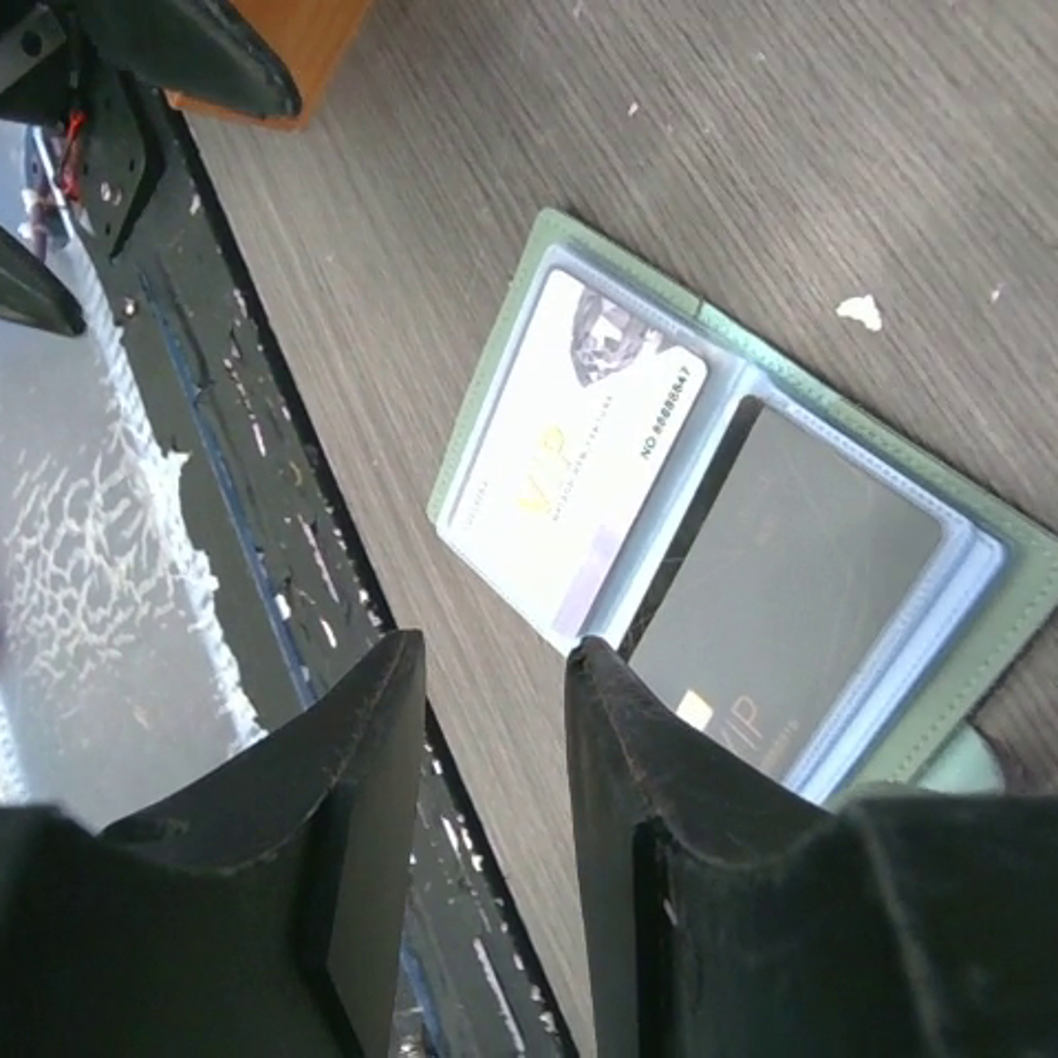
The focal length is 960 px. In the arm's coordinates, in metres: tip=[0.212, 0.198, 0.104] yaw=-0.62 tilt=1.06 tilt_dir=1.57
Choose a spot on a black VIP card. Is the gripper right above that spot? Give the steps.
Black VIP card: at (803, 549)
Spot straight below the gripper: (779, 597)
Error right in the image: about 0.005 m
Error up in the image: about 0.011 m
Image right, in the arm's axes = (cos(yaw), sin(yaw)) = (cos(-0.62), sin(-0.62)) = (0.814, -0.581)
Image up, in the arm's axes = (-sin(yaw), cos(yaw)) = (0.581, 0.814)
Move = error right * image right + error up * image up = 0.005 * (0.814, -0.581) + 0.011 * (0.581, 0.814) = (0.010, 0.006) m
Target = tip + move = (0.212, 0.198) + (0.010, 0.006) = (0.222, 0.204) m
Length of the move = sqrt(0.010^2 + 0.006^2) = 0.012 m
Lined up (within 0.02 m)? 0.012 < 0.02, so yes
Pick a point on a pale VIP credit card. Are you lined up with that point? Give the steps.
Pale VIP credit card: at (600, 386)
Spot straight below the gripper: (779, 597)
Error right in the image: about -0.051 m
Error up in the image: about 0.049 m
Image right, in the arm's axes = (cos(yaw), sin(yaw)) = (cos(-0.62), sin(-0.62)) = (0.814, -0.581)
Image up, in the arm's axes = (-sin(yaw), cos(yaw)) = (0.581, 0.814)
Move = error right * image right + error up * image up = -0.051 * (0.814, -0.581) + 0.049 * (0.581, 0.814) = (-0.013, 0.070) m
Target = tip + move = (0.212, 0.198) + (-0.013, 0.070) = (0.199, 0.268) m
Length of the move = sqrt((-0.013)^2 + 0.070^2) = 0.071 m
Lined up (within 0.02 m)? 0.071 >= 0.02, so no
